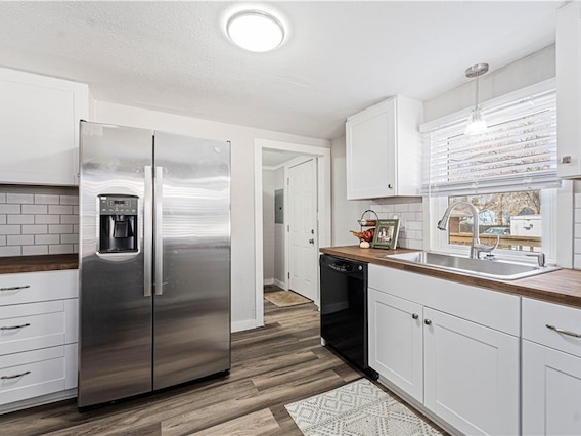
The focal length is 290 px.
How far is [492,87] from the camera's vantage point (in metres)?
2.01

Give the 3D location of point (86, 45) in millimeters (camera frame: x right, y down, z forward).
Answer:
(-1208, -1023, 1732)

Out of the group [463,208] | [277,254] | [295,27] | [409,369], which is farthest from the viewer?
[277,254]

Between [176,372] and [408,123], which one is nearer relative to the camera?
[176,372]

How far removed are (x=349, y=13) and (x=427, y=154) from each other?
4.67ft

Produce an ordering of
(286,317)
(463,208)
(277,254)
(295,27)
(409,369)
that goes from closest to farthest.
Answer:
(295,27), (409,369), (463,208), (286,317), (277,254)

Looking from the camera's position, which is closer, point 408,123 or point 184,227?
point 184,227

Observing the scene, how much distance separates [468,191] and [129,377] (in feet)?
8.91

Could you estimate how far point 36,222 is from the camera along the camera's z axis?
2.35m

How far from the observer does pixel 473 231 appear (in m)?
2.03

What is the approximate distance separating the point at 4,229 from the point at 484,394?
3.36 m

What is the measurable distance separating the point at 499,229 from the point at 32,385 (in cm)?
333

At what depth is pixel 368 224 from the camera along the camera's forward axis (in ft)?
9.17

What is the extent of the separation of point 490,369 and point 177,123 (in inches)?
120

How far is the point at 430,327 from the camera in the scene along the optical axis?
5.49 feet

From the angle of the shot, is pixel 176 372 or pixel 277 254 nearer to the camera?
pixel 176 372

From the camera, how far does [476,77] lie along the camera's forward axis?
2.03m

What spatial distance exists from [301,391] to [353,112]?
2.42 m

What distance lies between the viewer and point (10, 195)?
2285mm

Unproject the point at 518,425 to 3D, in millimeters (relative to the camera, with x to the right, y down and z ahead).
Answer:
(1015, 922, 1254)

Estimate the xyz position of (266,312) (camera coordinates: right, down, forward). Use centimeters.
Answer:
(-30, 122, 370)

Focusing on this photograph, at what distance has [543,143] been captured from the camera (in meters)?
1.74

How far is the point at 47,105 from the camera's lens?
2.10m
